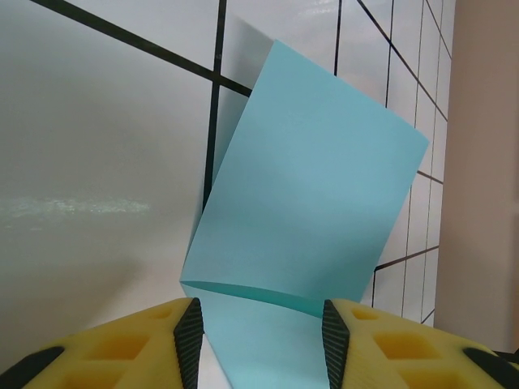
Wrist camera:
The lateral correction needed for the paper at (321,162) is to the right.
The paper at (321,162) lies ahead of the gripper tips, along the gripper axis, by 67 mm.
